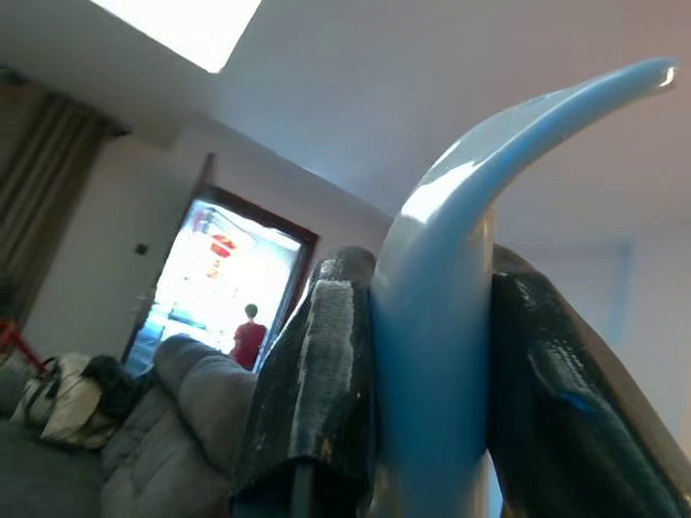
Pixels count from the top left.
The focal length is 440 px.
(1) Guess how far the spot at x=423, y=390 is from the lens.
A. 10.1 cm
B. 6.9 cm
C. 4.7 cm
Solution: B
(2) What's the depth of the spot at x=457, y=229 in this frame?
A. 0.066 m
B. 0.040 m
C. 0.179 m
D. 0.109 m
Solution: A
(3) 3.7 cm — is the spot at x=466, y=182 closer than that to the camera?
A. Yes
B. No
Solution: B
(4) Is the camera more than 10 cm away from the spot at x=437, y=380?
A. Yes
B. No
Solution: B
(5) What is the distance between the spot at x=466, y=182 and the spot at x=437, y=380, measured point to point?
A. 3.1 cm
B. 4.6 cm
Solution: A
